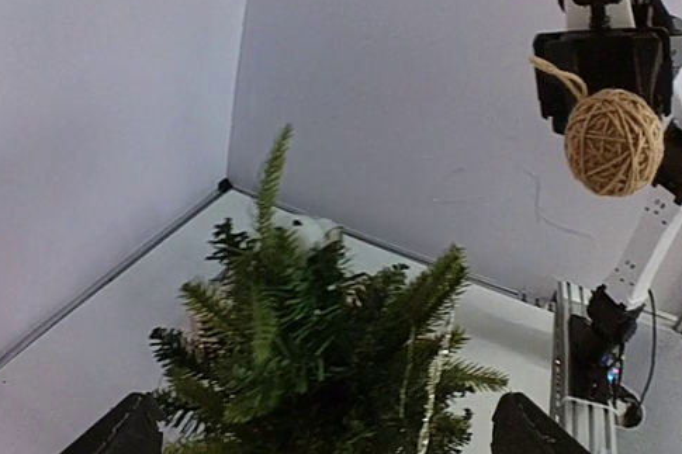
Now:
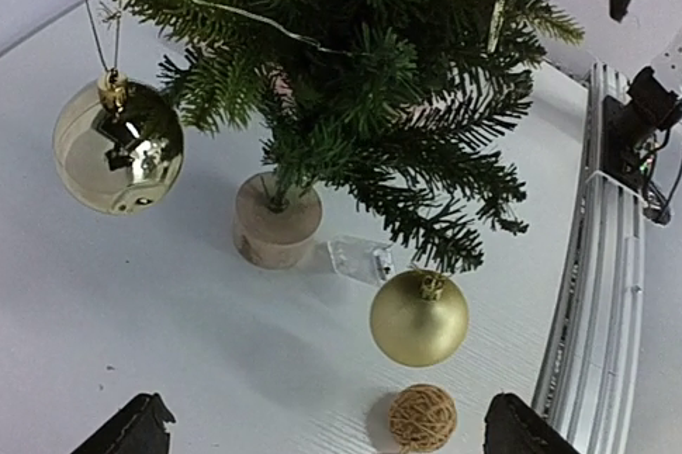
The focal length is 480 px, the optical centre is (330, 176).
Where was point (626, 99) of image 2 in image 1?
[588, 315]
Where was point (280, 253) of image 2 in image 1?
out of view
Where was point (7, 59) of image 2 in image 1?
[26, 355]
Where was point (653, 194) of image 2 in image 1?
[624, 399]
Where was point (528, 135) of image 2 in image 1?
hidden
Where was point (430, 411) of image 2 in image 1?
out of view
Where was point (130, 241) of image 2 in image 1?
out of view
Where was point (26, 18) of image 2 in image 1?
[38, 313]
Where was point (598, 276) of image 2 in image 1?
out of view
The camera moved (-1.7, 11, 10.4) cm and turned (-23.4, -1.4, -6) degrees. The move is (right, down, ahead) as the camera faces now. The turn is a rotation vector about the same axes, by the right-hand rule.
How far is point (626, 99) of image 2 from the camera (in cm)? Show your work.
Match in image 1: (588, 315)
Lens distortion: too large to triangulate
Estimated depth ≈ 74.1 cm
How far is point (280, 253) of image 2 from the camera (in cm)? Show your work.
Match in image 1: out of view, so can't triangulate
Estimated depth ≈ 39.4 cm
